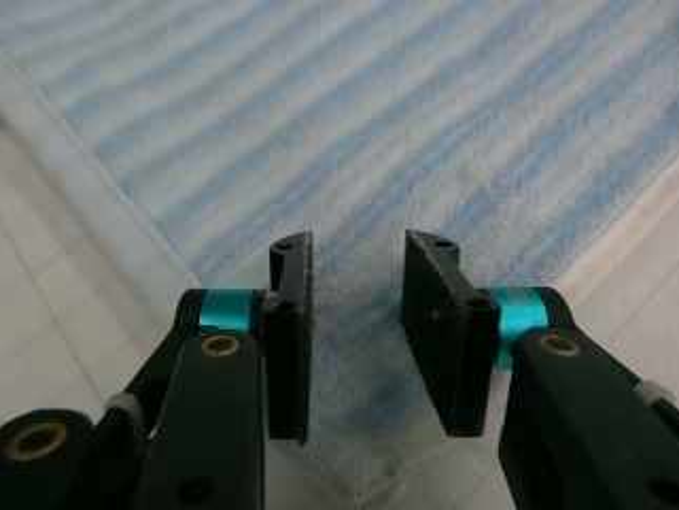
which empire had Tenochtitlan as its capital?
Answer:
Tenochtitlan was the capital of the Aztec Empire.
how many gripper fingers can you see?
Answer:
Two fingers.
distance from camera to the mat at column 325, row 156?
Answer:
0.140 metres
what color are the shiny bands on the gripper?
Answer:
They're teal.
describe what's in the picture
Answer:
A black two-finger gripper with its jaws open is above a striped, fuzzy cloth lying on a light tiled surface.
